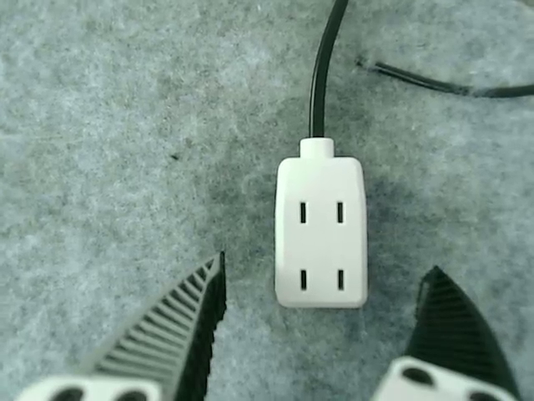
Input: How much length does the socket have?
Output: Approximately 5.2 centimetres
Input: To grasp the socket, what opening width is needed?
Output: Approximately 2.7 centimetres
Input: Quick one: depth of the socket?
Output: Approximately 11.4 centimetres
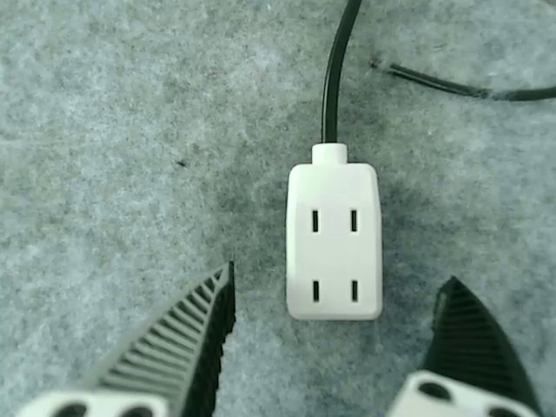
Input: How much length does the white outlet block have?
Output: Approximately 5.2 centimetres
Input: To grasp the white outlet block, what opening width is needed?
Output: Approximately 2.7 centimetres
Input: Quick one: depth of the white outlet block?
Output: Approximately 11.4 centimetres
